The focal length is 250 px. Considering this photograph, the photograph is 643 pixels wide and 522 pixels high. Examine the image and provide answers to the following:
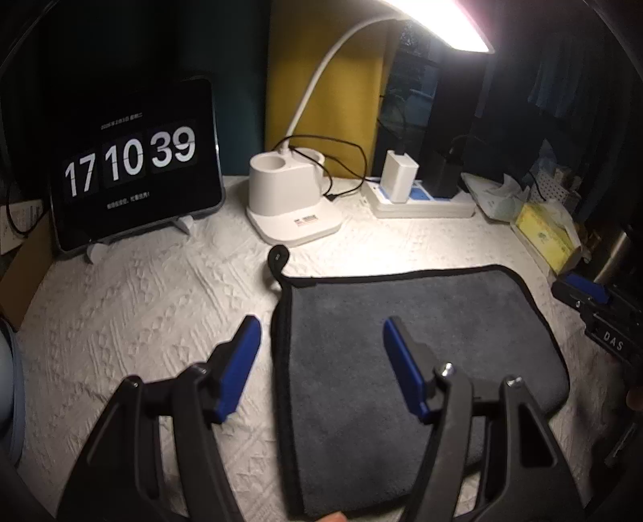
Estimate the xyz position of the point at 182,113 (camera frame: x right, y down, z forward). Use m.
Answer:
(-0.169, -0.180, 0.230)

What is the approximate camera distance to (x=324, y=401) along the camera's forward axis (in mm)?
150

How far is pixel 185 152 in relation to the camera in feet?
0.810

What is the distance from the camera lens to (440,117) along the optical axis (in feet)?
1.348

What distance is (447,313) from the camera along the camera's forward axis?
0.215 meters

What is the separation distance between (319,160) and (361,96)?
99 mm

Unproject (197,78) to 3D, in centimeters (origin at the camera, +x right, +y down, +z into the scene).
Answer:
(-15.6, -23.1, 22.2)

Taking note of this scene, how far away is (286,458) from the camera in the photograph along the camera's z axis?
11.7 centimetres

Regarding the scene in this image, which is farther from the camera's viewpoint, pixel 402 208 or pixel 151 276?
pixel 402 208

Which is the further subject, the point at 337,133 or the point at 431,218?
the point at 431,218

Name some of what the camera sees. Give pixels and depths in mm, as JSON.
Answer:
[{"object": "towel", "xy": [355, 348], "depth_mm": 184}, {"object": "tablet clock", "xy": [133, 160], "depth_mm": 217}]

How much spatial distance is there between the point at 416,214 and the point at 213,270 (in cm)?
27.5

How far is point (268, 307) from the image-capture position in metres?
0.211

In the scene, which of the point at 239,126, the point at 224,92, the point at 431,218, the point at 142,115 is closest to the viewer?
the point at 142,115

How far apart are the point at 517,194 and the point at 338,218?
0.352m

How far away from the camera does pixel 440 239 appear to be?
1.009 feet

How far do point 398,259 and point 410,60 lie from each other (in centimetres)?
44.8

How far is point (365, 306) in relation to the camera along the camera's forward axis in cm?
21.5
